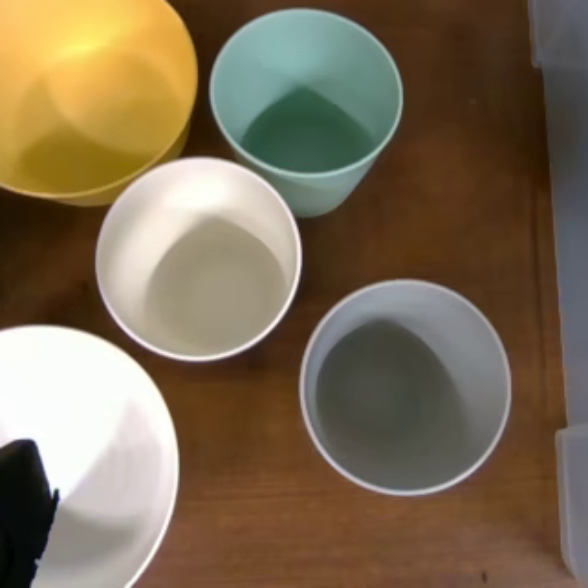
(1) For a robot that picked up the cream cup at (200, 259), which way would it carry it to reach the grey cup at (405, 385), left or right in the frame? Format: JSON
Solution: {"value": "right"}
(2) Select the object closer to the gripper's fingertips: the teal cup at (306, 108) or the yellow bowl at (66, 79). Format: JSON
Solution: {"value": "teal cup"}
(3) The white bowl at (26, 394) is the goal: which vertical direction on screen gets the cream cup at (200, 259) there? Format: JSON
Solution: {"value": "down"}
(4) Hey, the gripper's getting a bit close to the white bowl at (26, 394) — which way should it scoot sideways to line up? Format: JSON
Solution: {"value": "left"}
